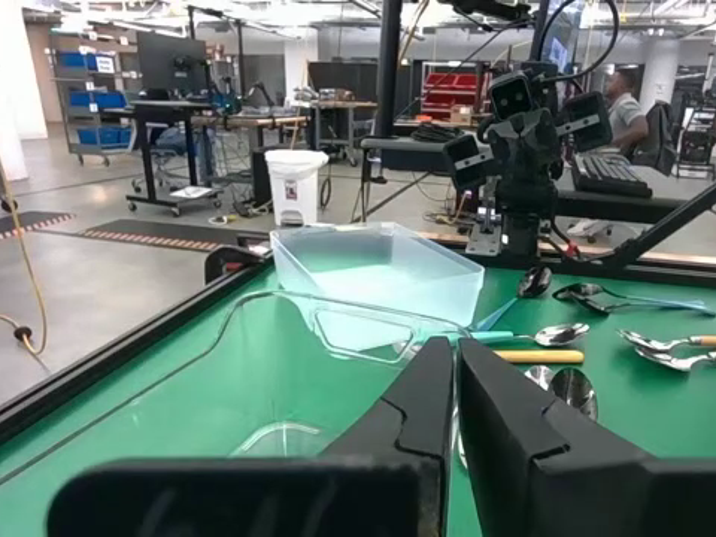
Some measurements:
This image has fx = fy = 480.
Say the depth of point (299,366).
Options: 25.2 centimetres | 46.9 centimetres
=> 46.9 centimetres
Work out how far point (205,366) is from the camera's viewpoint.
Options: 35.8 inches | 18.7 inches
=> 18.7 inches
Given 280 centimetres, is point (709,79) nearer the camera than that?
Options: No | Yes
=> No
